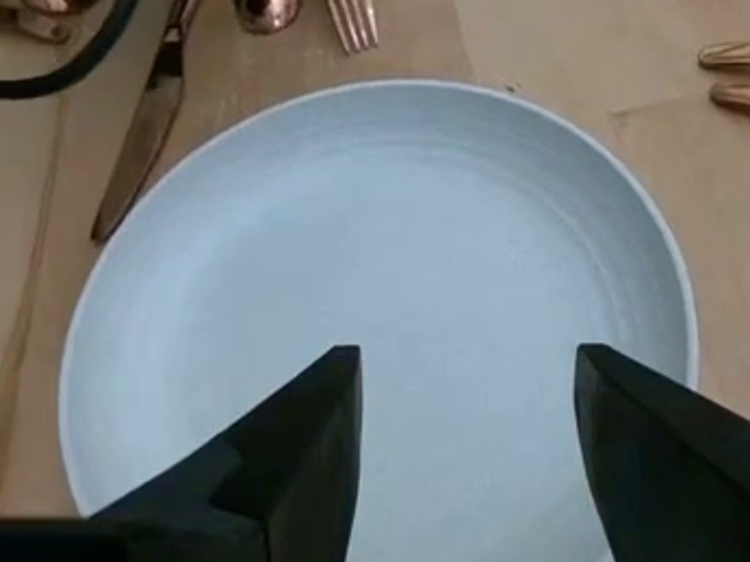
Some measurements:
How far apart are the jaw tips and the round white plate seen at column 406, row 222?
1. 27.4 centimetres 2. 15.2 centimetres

2. 15.2 centimetres

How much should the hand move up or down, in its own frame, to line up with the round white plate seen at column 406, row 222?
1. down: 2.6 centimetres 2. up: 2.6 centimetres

1. down: 2.6 centimetres

